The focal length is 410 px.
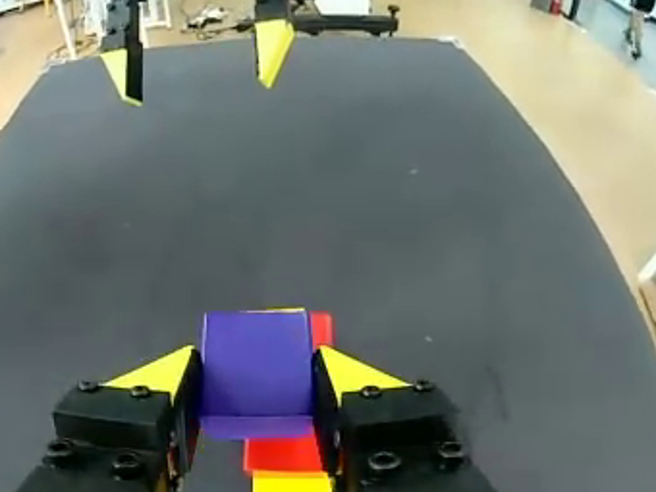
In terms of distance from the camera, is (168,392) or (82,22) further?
(82,22)

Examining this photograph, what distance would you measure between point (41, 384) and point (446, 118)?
47.7 centimetres

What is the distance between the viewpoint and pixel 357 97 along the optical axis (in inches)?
18.23

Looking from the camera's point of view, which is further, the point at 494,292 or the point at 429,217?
the point at 429,217

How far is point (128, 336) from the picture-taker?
258mm

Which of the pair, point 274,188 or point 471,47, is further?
point 471,47

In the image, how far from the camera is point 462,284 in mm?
306

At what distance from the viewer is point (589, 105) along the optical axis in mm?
2061

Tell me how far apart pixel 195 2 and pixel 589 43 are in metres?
3.465

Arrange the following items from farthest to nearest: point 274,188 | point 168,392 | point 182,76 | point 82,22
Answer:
point 82,22 > point 182,76 > point 274,188 > point 168,392

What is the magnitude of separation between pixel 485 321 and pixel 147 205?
29.5cm

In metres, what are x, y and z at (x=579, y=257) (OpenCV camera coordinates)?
(0.235, 0.016, 0.328)

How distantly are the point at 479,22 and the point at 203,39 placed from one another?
2100 mm

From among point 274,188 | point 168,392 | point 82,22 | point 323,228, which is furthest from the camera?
point 82,22

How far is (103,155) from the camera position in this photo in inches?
14.65

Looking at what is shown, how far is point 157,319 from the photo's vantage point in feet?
0.884

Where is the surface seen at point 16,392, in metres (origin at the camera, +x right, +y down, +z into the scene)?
(-0.215, 0.114, 0.215)

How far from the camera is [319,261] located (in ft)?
1.026

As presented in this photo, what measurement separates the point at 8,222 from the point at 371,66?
1.582 ft

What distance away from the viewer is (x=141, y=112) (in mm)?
423

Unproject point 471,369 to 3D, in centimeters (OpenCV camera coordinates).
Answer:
(10.1, 8.6, 26.3)

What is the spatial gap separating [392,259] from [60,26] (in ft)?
11.540

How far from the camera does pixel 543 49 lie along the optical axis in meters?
2.514
